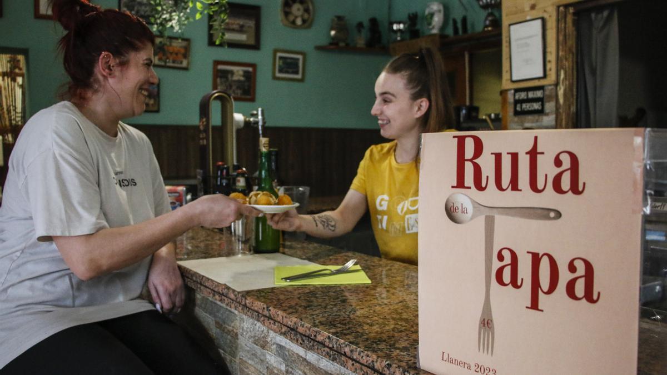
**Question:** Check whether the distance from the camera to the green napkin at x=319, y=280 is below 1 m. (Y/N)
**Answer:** N.

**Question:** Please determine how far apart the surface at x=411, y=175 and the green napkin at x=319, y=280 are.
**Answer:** I get 0.69 m.

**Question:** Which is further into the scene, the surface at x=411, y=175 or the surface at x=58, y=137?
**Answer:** Probably the surface at x=411, y=175.

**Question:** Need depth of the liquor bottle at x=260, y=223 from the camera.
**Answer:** 2.36 m.

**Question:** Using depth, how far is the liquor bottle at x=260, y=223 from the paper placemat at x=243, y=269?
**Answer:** Close to 0.26 m.

